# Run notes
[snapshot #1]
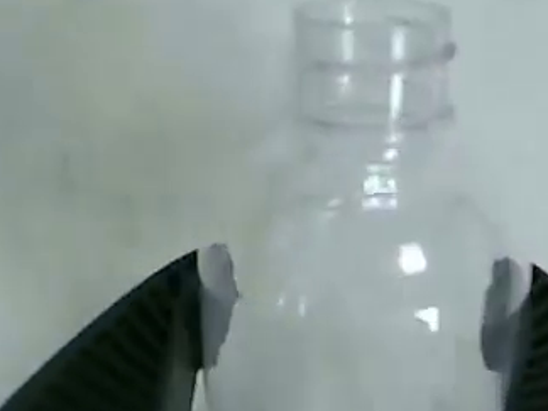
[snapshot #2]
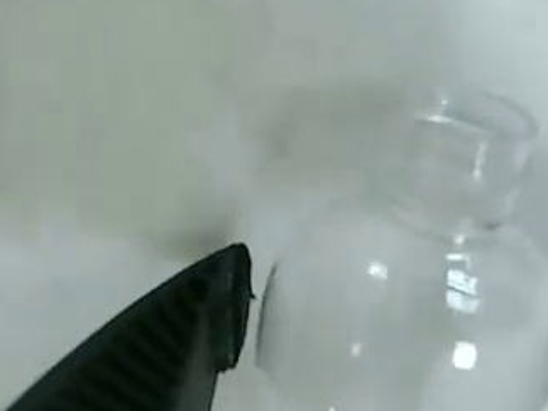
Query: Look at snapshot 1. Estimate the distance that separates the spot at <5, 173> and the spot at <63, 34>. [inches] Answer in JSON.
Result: {"result_in": 1.2}
